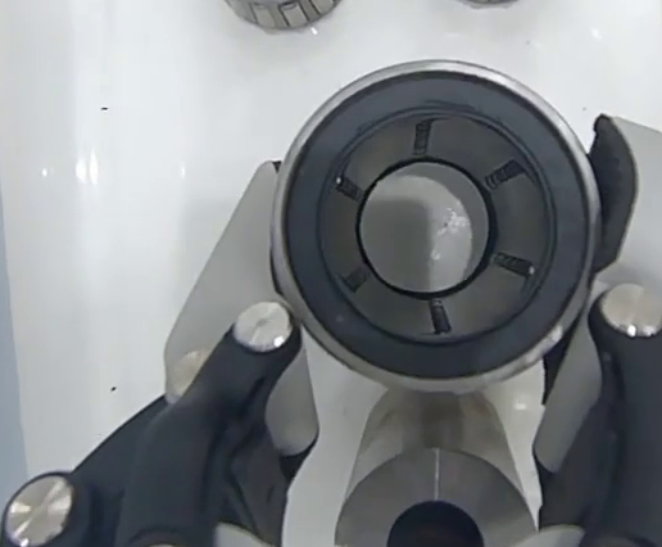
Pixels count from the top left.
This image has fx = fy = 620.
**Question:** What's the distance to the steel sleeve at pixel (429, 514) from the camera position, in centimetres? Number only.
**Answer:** 12.0

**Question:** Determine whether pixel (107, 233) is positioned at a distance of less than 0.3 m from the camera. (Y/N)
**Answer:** Y

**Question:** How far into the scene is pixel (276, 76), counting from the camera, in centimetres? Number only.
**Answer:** 16.5

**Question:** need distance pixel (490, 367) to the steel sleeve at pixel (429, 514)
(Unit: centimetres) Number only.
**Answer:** 3.8

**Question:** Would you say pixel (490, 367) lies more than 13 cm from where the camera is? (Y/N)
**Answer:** N

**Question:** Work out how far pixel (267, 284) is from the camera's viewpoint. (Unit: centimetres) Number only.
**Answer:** 10.2

